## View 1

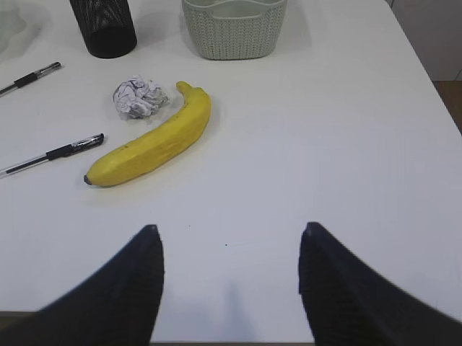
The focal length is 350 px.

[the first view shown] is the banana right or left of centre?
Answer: left
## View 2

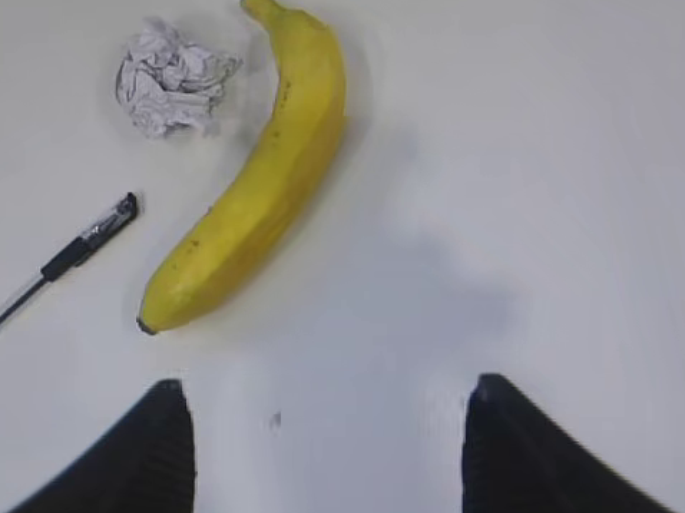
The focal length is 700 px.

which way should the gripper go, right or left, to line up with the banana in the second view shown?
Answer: left
